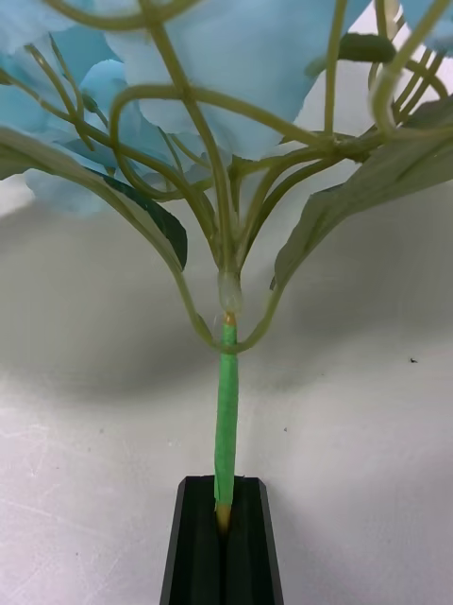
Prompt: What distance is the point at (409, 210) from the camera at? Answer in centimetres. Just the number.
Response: 12.0

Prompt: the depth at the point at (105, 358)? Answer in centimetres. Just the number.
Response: 11.6

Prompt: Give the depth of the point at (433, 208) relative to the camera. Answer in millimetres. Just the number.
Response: 120

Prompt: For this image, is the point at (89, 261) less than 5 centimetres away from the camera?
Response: no

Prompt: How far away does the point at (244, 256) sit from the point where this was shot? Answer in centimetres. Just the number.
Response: 11.8

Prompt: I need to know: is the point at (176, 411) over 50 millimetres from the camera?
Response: yes

